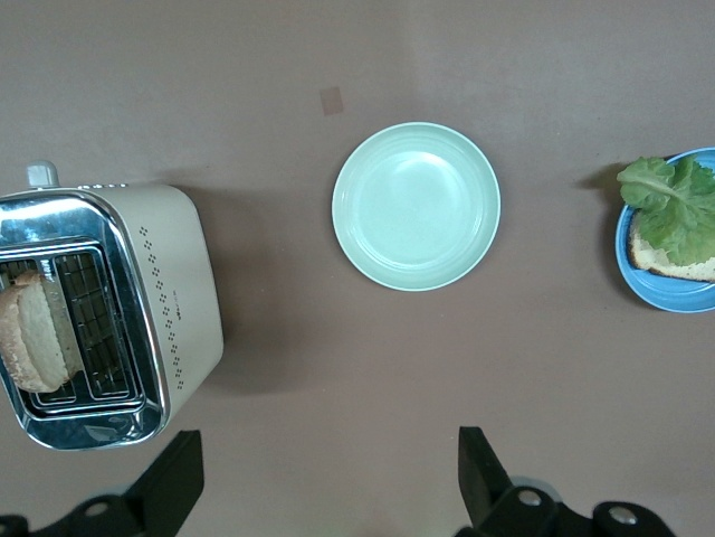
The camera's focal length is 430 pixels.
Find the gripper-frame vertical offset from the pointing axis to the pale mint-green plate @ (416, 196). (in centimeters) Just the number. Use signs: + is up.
12.4
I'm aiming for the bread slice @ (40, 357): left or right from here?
left
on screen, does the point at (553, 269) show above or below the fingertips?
above
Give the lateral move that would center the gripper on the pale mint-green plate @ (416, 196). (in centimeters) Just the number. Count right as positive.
7.7
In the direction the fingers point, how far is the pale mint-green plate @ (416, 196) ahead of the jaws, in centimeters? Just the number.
37.7
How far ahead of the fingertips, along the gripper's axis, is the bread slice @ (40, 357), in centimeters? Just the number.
19.6
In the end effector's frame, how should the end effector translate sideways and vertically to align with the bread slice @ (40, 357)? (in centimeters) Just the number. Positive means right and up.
-26.1, -2.6
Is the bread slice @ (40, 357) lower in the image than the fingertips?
no
